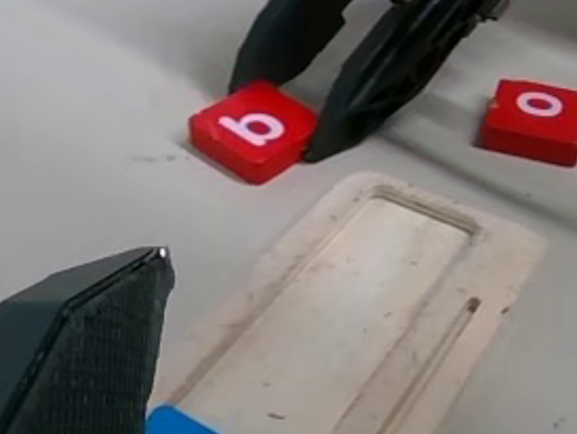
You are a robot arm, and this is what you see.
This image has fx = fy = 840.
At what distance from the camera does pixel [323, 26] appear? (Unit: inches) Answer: 11.0 in
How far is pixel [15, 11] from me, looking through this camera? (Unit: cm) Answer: 31.3 cm
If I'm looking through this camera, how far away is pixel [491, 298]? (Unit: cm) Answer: 20.2 cm
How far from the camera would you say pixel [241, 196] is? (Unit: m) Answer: 0.233 m
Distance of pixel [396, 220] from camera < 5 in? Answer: no
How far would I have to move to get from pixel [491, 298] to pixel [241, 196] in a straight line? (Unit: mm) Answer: 75 mm
